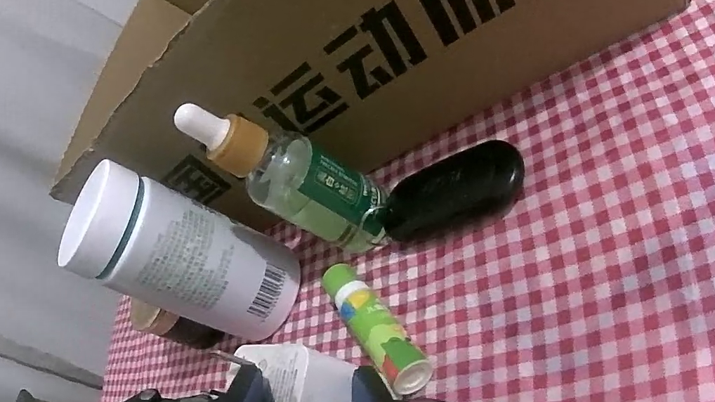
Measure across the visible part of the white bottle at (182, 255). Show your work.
Physical size ≈ 4.8 cm
Edge pixels: (161, 307), (203, 206)
Size in the image = sqrt((203 - 161)^2 + (307 - 206)^2) = 109 px
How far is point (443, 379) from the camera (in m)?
0.171
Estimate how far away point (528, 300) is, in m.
0.157
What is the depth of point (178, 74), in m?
0.190
